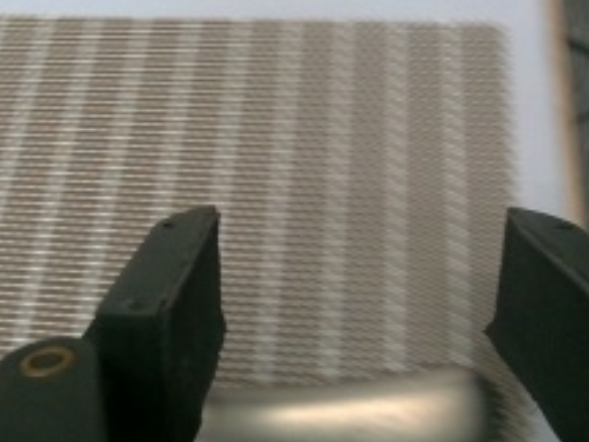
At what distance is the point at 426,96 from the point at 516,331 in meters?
0.067

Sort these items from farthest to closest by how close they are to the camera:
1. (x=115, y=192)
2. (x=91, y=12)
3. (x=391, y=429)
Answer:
(x=91, y=12), (x=115, y=192), (x=391, y=429)

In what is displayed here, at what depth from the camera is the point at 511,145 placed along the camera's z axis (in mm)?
132

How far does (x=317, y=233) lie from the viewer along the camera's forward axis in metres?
0.128

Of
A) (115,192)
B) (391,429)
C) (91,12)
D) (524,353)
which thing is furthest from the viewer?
(91,12)

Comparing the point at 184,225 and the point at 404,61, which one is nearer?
the point at 184,225

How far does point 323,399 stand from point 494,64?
88 millimetres

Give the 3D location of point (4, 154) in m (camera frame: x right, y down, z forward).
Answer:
(-0.068, -0.016, 0.141)

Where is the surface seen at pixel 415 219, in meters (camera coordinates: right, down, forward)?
(0.026, 0.000, 0.128)

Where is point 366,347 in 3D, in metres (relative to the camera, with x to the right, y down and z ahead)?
(0.015, 0.025, 0.118)

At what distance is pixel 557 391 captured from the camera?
79mm

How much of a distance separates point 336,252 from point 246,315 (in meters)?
0.023

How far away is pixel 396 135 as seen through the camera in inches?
5.33

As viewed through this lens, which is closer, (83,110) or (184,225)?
(184,225)

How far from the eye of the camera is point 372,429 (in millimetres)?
111

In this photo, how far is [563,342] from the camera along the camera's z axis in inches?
3.06

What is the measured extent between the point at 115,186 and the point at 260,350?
50mm

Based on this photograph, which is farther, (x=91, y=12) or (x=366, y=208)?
(x=91, y=12)

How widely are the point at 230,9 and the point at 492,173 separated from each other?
78mm

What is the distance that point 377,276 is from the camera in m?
0.124

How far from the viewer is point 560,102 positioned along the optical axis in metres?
0.136

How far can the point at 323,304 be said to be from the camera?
12.2 cm

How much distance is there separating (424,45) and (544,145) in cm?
3.8
